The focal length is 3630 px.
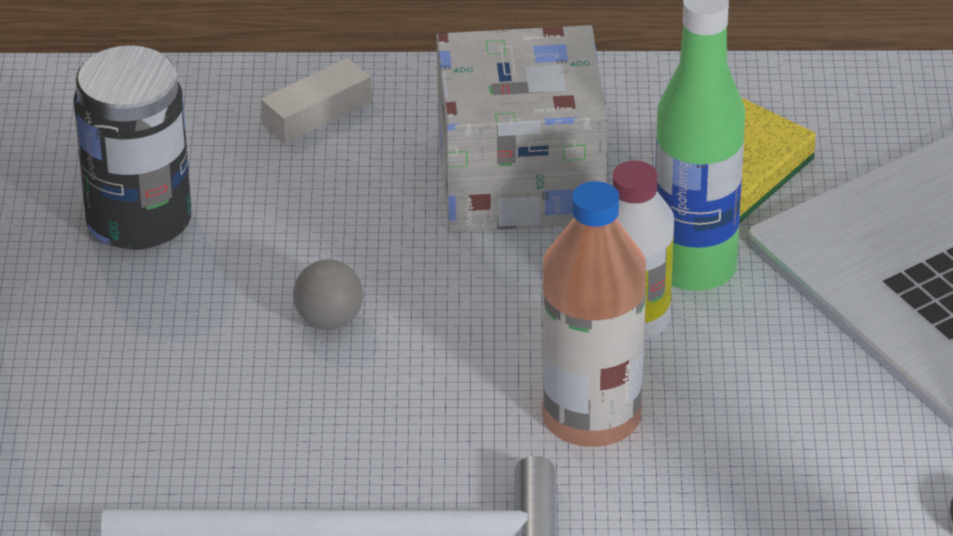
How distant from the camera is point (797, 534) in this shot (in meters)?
2.361

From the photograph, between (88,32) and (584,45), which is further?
(88,32)

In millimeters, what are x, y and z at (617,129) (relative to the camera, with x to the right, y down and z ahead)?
(104, -102, 2677)

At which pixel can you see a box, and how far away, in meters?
(519,125), 2.529 meters

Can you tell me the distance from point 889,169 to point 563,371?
364 mm

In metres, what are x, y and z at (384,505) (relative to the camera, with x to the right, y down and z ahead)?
(-0.060, 0.156, 2.384)

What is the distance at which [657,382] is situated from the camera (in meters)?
2.471

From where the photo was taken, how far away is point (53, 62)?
8.994 feet

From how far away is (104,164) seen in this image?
8.279 ft

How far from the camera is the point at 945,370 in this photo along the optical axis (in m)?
2.460

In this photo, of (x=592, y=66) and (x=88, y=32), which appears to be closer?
(x=592, y=66)

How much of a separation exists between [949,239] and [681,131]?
9.28 inches

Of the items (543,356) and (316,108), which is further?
(316,108)

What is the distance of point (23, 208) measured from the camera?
8.573ft

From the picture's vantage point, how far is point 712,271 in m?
2.532

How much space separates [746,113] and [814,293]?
187 mm

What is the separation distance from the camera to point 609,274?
2334mm

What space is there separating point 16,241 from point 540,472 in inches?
17.93

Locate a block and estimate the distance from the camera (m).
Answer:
[316,100], 2.666 m
